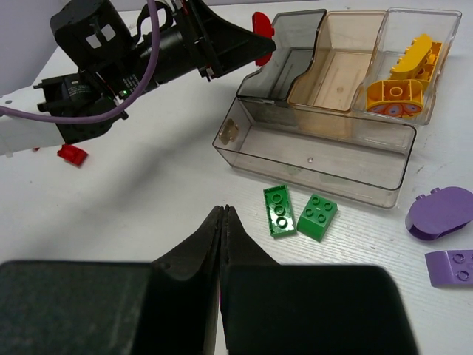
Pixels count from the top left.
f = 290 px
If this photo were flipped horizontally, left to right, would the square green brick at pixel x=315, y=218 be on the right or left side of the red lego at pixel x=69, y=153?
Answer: left
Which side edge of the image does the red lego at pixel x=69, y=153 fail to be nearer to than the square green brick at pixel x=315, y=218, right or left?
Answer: right
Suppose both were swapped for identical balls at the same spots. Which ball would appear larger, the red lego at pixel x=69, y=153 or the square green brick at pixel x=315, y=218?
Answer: the square green brick
